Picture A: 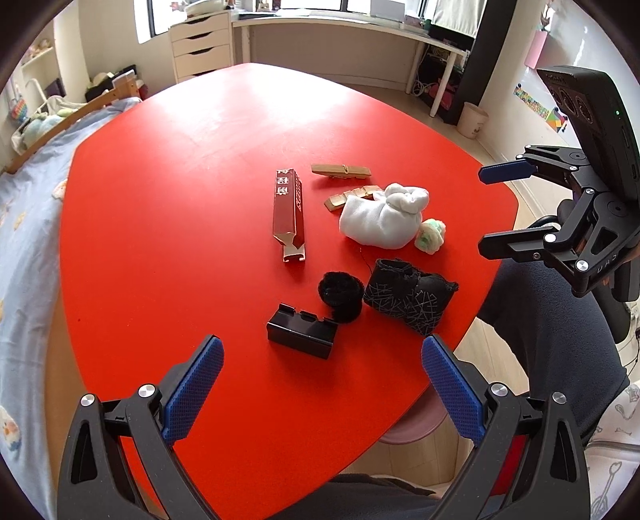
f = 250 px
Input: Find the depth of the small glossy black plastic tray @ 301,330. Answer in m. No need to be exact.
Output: 0.14 m
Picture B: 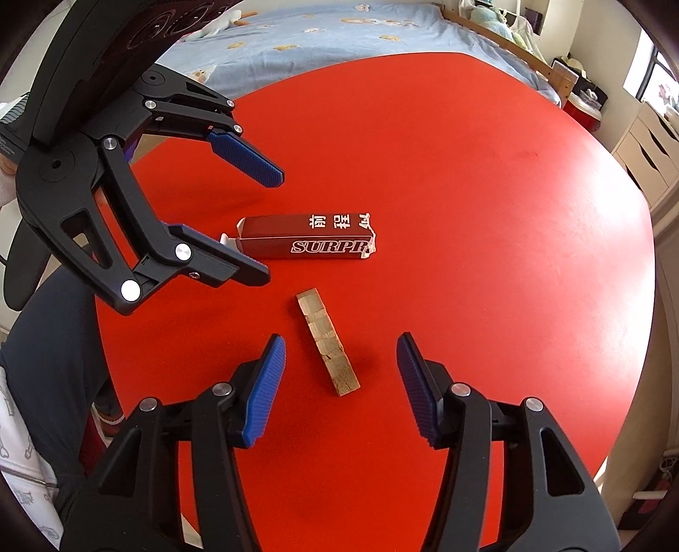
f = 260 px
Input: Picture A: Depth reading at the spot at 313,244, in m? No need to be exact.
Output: 0.19 m
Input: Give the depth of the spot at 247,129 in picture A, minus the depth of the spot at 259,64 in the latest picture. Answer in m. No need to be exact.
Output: -0.15 m
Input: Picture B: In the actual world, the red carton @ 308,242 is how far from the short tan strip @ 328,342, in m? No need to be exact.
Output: 0.06 m
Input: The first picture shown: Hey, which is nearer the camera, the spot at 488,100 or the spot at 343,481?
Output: The spot at 343,481
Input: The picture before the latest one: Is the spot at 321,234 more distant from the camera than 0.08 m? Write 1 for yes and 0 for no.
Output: 1
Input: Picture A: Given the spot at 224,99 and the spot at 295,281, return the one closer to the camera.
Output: The spot at 295,281
